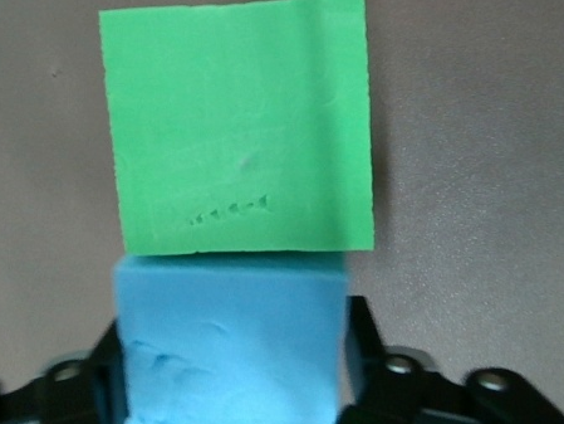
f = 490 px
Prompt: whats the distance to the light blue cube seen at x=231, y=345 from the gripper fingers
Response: ~46 mm

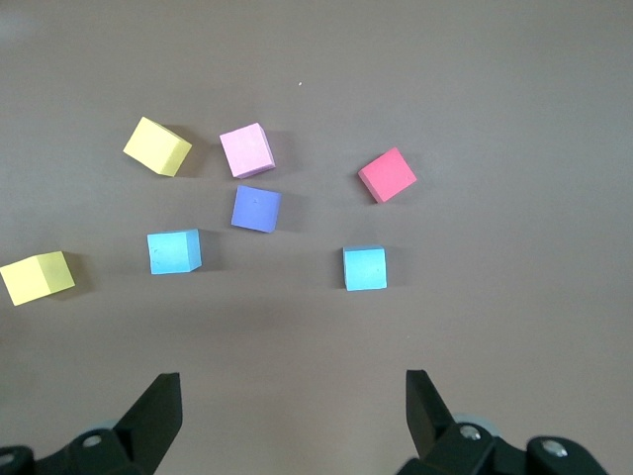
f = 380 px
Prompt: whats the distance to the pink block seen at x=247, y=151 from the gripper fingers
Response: ~447 mm

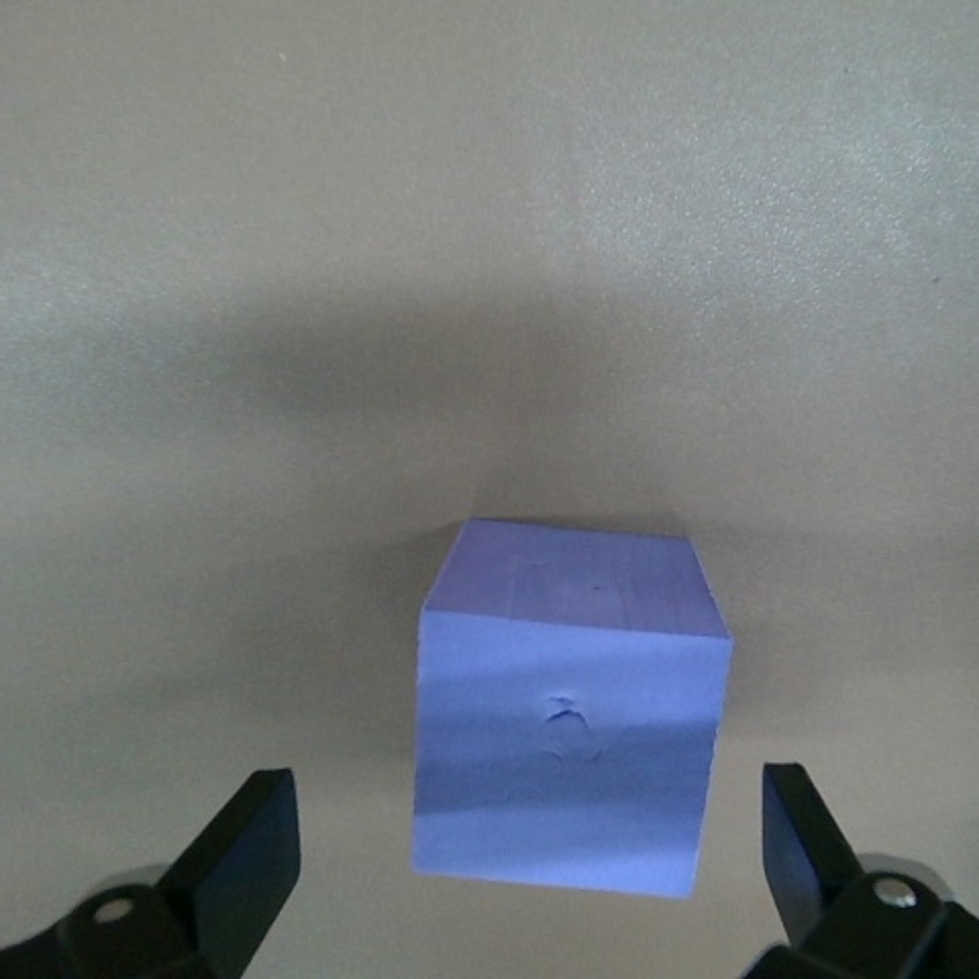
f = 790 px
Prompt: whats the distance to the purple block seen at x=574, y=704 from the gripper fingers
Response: ~24 mm

